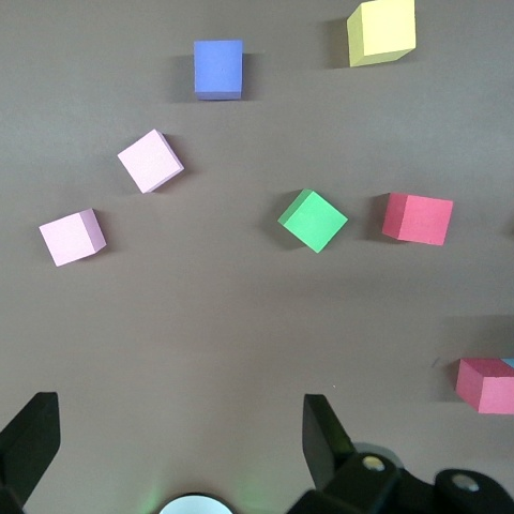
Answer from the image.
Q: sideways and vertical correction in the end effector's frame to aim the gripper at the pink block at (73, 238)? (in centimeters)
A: 17.3 centimeters left, then 5.9 centimeters up
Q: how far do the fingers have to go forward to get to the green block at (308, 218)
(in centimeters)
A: About 39.7 centimeters
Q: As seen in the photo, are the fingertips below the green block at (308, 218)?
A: Yes
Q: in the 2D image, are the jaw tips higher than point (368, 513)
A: Yes
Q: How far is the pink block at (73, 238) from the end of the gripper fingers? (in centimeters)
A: About 44.9 centimeters
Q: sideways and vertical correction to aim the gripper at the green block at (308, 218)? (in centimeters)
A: 14.5 centimeters right, then 8.4 centimeters up
